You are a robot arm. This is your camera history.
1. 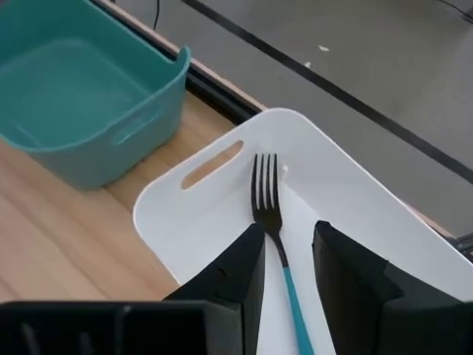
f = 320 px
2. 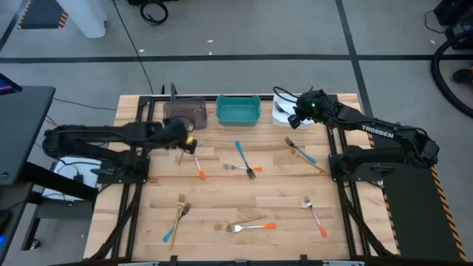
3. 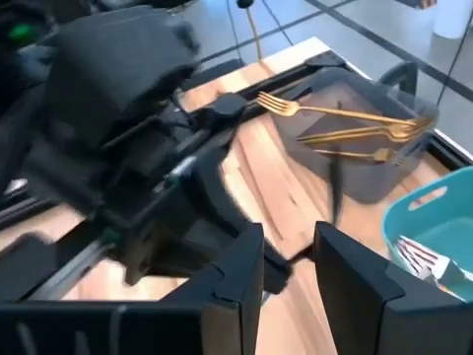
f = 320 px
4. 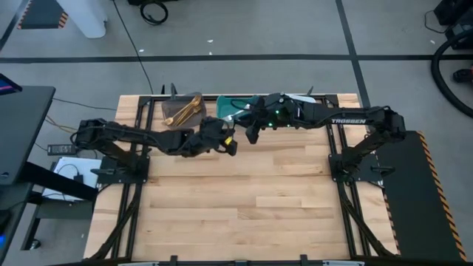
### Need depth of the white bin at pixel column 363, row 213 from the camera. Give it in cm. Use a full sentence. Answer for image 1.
Seen from the camera, the white bin at pixel column 363, row 213 lies at a depth of 22.9 centimeters.

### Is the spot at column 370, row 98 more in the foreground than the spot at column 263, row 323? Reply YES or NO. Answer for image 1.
NO

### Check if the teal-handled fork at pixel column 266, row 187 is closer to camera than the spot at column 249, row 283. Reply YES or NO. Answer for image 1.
NO

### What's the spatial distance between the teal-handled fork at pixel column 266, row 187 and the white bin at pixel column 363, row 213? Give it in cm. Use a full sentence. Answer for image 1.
The estimated distance from the white bin at pixel column 363, row 213 to the teal-handled fork at pixel column 266, row 187 is 8.2 centimeters.

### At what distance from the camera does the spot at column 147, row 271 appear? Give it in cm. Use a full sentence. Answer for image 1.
Along the camera's viewing axis, the spot at column 147, row 271 is 25.0 centimeters out.

